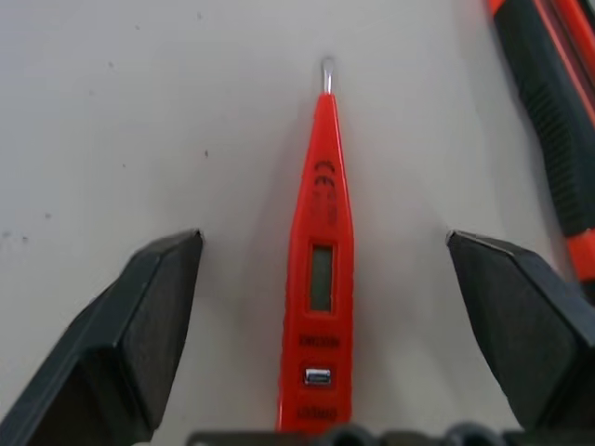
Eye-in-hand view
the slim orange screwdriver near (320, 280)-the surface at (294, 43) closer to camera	The slim orange screwdriver near (320, 280)
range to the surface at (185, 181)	10.5 cm
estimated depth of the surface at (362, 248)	10.1 cm
